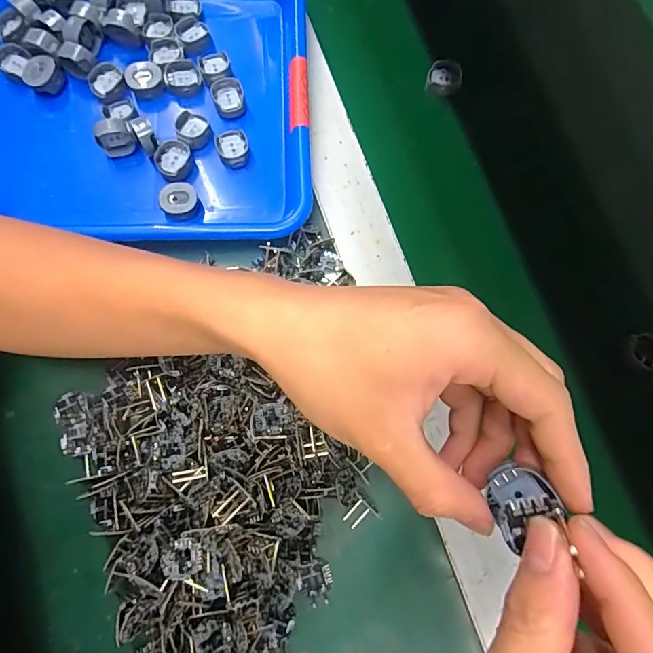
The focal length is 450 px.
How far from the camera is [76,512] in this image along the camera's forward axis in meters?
0.306

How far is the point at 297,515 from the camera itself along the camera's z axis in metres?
0.282

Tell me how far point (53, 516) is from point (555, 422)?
0.321 meters

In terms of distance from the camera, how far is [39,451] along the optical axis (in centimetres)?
30.6

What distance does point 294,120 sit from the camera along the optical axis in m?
0.339

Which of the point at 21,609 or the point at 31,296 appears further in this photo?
the point at 21,609

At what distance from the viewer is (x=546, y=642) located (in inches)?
5.18

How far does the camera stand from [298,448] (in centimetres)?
29.6

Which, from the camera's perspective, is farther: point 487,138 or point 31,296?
point 487,138

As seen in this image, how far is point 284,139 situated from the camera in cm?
35.6

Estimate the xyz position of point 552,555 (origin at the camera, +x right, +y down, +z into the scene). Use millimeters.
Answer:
(72, 73, 141)

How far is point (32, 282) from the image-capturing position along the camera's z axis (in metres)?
0.223

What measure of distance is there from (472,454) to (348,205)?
230 mm

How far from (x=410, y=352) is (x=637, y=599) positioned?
0.306 feet

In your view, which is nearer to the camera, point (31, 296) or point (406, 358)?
point (406, 358)

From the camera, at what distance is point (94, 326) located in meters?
0.219

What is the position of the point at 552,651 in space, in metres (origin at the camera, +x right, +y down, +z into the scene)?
(0.066, 0.095, 0.131)

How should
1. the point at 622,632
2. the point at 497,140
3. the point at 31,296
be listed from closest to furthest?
the point at 622,632, the point at 31,296, the point at 497,140

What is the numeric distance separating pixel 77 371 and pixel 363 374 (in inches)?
9.87

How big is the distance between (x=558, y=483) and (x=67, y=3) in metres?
0.477

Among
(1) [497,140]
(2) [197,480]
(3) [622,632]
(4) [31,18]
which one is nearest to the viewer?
(3) [622,632]

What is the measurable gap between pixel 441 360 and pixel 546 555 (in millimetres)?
70

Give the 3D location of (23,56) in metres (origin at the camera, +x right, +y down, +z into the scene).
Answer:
(-0.247, -0.220, 0.364)
